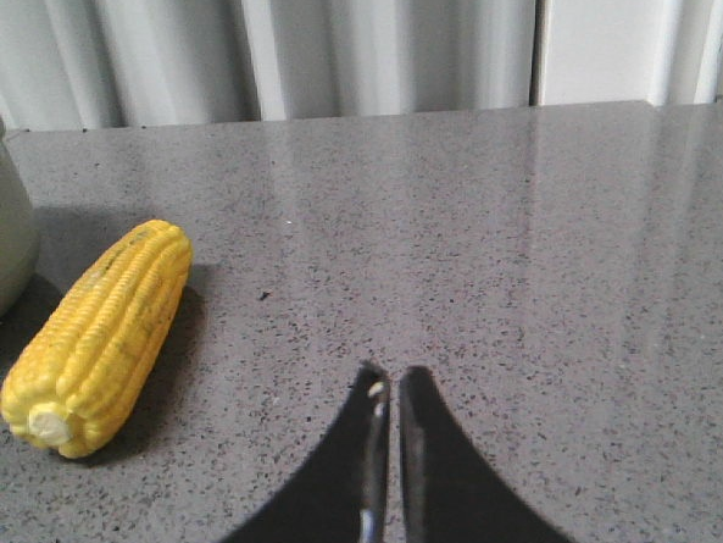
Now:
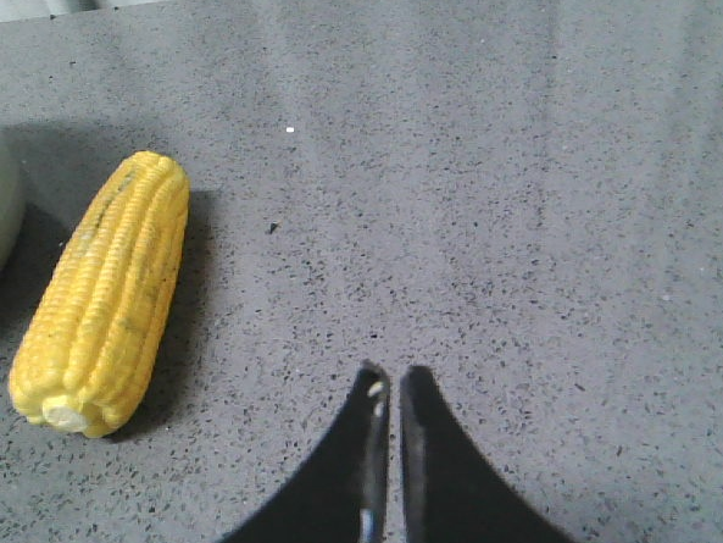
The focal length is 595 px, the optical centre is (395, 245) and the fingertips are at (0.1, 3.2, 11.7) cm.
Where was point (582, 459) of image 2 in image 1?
[542, 497]
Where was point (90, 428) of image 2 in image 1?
[69, 445]
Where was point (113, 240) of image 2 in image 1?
[120, 279]
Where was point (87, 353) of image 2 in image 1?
[82, 363]
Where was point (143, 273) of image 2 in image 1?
[142, 310]
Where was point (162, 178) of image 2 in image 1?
[170, 241]
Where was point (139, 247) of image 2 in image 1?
[142, 288]
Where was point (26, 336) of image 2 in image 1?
[27, 348]
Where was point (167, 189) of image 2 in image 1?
[174, 250]
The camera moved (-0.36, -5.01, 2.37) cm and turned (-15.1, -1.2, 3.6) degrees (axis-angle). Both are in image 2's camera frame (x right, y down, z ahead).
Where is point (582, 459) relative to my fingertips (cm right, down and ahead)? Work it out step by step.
Match in image 1: (542, 497)
Lens distortion: small
Without the rotation = (542, 497) rotated by (15.1, 1.2, -3.6) degrees = (555, 319)
Parallax in y = 319 - 459 = -140 px
Pixels from centre = 319 - 245 = 74 px
Depth = (focal length * move down - pixels from centre * move ahead) / parallax = (595 * (-5.01) - 74 * 2.37) / (-140) = (-2980.95 - 175.38) / (-140) = -3156.33 / (-140) = 22.5 cm
Right of the camera ~ 7.0 cm
Down from the camera ~ 8.0 cm
Offset = (right, down, depth) - fingertips = (7.0, 8.0, 22.5) - (0.1, 3.2, 11.7) = (6.9, 4.8, 10.8) cm
Between the fingers? no
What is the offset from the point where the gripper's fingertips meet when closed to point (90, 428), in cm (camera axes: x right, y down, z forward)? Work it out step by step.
Match in image 1: (69, 445)
Lens distortion: small
Without the rotation = (69, 445) rotated by (15.1, 1.2, -3.6) degrees = (110, 298)
Parallax in y = 298 - 428 = -130 px
Pixels from centre = 298 - 245 = 53 px
Depth = (focal length * move down - pixels from centre * move ahead) / parallax = (595 * (-5.01) - 53 * 2.37) / (-130) = (-2980.95 - 125.61) / (-130) = -3106.56 / (-130) = 23.9 cm
Right of the camera ~ -12.1 cm
Down from the camera ~ 7.3 cm
Offset = (right, down, depth) - fingertips = (-12.1, 7.3, 23.9) - (0.1, 3.2, 11.7) = (-12.2, 4.1, 12.2) cm
Between the fingers? no
